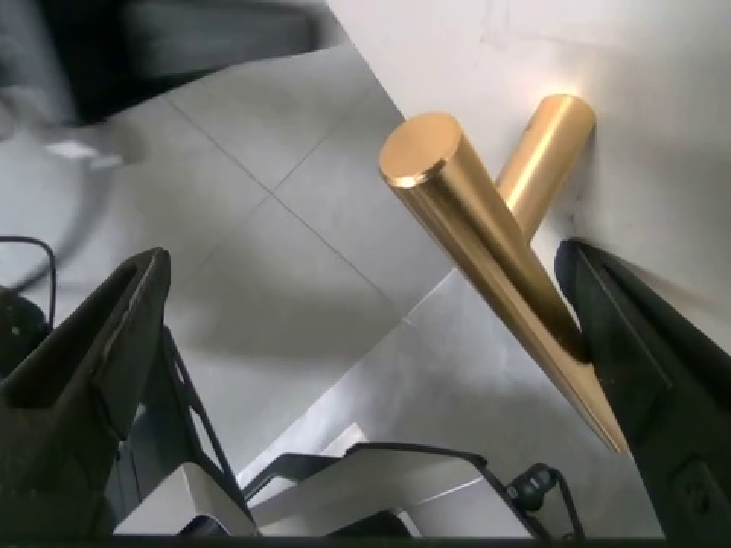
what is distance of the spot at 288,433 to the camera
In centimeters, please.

96.6 centimeters

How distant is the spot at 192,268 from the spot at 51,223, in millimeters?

182 millimeters

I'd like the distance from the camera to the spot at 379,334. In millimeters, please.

928 millimeters

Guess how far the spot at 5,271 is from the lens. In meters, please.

0.560 meters

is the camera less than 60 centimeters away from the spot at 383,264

no

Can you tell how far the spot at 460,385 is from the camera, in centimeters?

81.1 centimeters

